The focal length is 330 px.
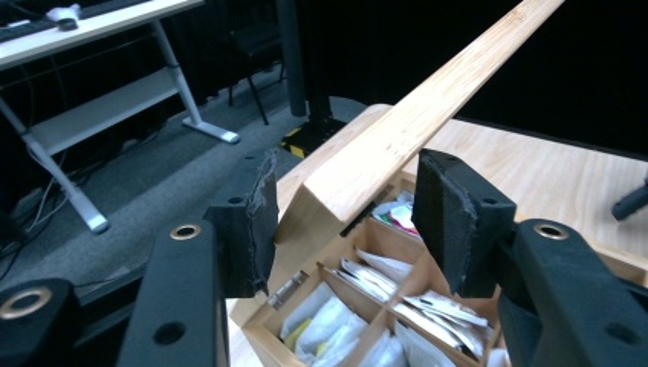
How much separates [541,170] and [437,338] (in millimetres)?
334

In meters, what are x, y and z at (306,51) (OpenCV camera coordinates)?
(-0.078, -0.581, 1.450)

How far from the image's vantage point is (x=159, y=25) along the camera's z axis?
169.0 centimetres

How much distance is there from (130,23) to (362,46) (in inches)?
36.02

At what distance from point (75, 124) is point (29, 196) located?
0.480m

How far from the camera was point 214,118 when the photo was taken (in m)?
2.152

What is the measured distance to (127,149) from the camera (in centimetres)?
199.4

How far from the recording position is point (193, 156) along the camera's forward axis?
72.56 inches

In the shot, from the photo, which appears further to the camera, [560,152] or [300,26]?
[300,26]

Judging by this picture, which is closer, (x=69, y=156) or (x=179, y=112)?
(x=69, y=156)

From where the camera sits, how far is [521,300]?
6.9cm

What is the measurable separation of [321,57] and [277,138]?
1.887 feet

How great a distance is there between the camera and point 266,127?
197.5 centimetres

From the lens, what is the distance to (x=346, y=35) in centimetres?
129.9

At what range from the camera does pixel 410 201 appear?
0.355 meters

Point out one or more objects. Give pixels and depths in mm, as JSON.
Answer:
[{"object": "tea bags", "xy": [367, 274], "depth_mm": 308}]

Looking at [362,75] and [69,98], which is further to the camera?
[69,98]

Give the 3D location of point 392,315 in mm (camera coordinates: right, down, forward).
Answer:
(51, 98, 247)
